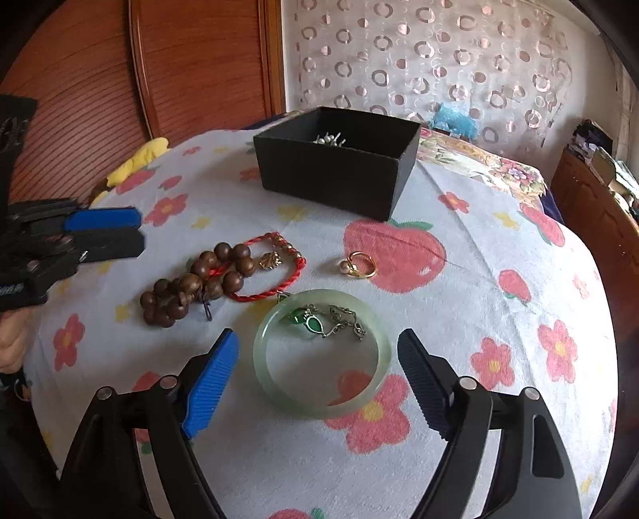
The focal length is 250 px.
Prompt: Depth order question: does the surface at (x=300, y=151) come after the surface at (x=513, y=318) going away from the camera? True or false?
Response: True.

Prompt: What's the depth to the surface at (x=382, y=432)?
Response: About 0.096 metres.

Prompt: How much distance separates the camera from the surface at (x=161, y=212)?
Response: About 0.217 metres.

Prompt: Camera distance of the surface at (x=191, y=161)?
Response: About 0.296 metres.

